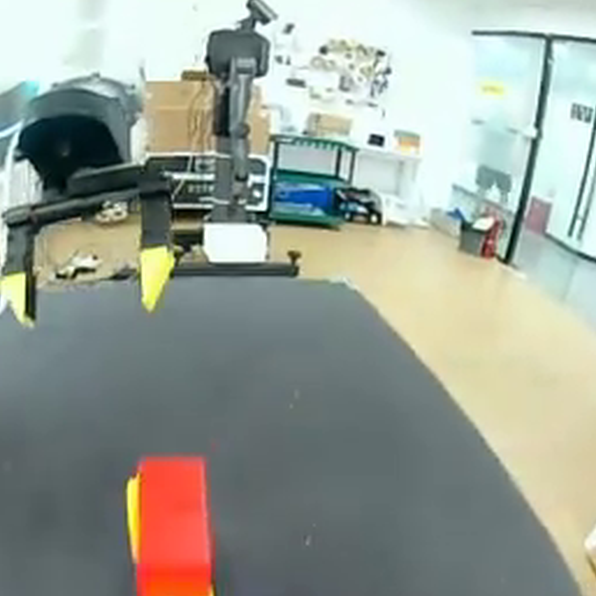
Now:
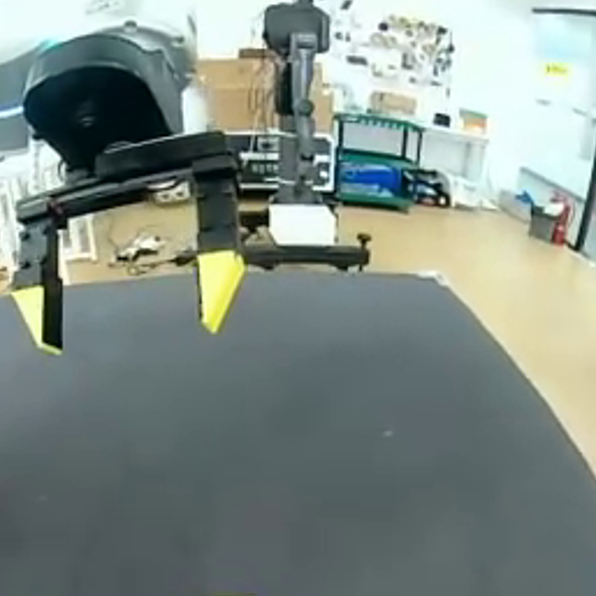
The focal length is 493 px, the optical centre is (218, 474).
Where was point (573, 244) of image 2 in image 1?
[503, 257]
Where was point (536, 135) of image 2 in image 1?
[469, 153]
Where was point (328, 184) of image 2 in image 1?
[261, 203]
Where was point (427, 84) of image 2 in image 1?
[364, 105]
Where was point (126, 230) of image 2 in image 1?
[65, 249]
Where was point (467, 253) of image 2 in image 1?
[396, 269]
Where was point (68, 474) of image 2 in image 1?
[33, 435]
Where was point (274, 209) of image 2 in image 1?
[208, 228]
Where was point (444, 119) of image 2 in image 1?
[378, 139]
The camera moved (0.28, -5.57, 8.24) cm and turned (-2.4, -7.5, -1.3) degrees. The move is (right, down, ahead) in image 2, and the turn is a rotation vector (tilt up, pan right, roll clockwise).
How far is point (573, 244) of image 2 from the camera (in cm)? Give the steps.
In image 1: (503, 257)
Lens distortion: too large to triangulate
Estimated depth ≈ 305.2 cm
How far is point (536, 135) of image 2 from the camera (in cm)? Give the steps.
In image 1: (469, 153)
Lens distortion: too large to triangulate
Estimated depth ≈ 301.2 cm
